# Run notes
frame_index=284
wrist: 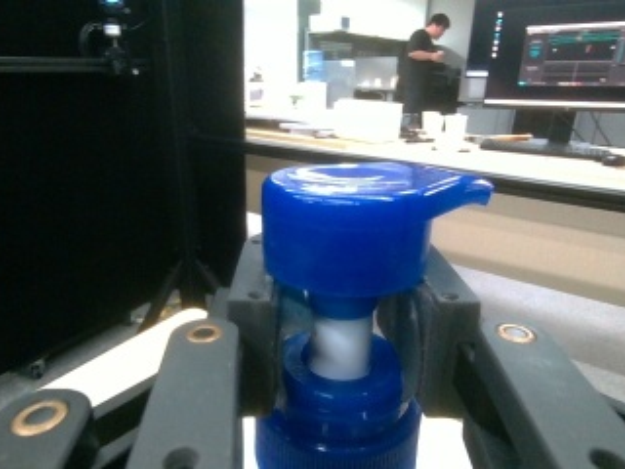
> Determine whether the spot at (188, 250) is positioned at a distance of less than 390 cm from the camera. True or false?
true
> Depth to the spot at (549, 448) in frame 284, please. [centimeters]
5
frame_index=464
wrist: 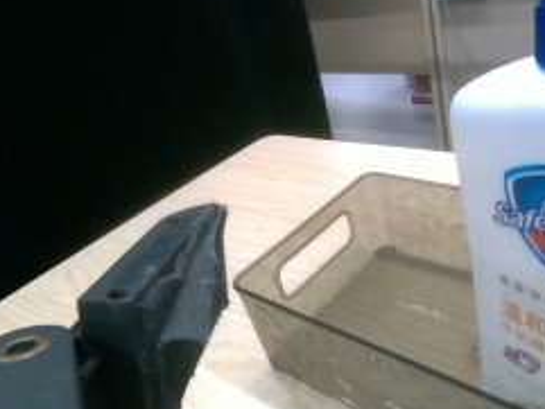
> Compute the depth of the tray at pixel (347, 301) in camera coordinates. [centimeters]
39
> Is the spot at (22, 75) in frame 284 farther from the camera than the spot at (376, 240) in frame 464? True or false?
true
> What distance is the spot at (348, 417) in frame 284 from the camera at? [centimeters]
8
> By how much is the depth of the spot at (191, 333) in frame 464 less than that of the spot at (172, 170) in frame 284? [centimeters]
140
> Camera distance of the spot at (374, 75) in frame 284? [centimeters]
473
